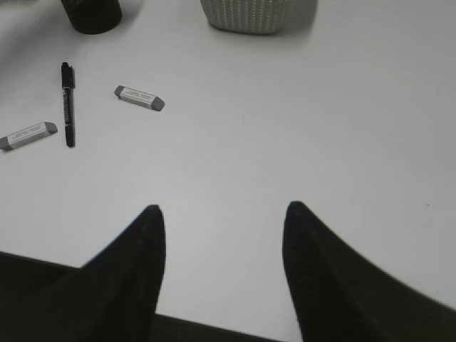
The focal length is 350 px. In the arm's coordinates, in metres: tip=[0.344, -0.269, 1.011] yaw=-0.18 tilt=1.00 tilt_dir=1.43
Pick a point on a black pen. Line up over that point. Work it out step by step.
Black pen: at (67, 70)
Spot straight below the gripper: (238, 325)
Error right in the picture: about -0.217 m
Error up in the picture: about 0.315 m
Picture right, in the arm's axes = (cos(yaw), sin(yaw)) = (cos(-0.18), sin(-0.18)) = (0.984, -0.179)
Picture up, in the arm's axes = (-sin(yaw), cos(yaw)) = (0.179, 0.984)
Move = error right * picture right + error up * picture up = -0.217 * (0.984, -0.179) + 0.315 * (0.179, 0.984) = (-0.157, 0.349) m
Target = tip + move = (0.344, -0.269) + (-0.157, 0.349) = (0.187, 0.080) m
Length of the move = sqrt((-0.157)^2 + 0.349^2) = 0.383 m
Lined up before the move (within 0.02 m)? 0.383 >= 0.02, so no
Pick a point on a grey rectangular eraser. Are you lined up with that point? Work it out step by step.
Grey rectangular eraser: at (146, 100)
Spot straight below the gripper: (238, 325)
Error right in the picture: about -0.106 m
Error up in the picture: about 0.261 m
Picture right, in the arm's axes = (cos(yaw), sin(yaw)) = (cos(-0.18), sin(-0.18)) = (0.984, -0.179)
Picture up, in the arm's axes = (-sin(yaw), cos(yaw)) = (0.179, 0.984)
Move = error right * picture right + error up * picture up = -0.106 * (0.984, -0.179) + 0.261 * (0.179, 0.984) = (-0.058, 0.276) m
Target = tip + move = (0.344, -0.269) + (-0.058, 0.276) = (0.286, 0.007) m
Length of the move = sqrt((-0.058)^2 + 0.276^2) = 0.282 m
Lined up (within 0.02 m)? 0.282 >= 0.02, so no
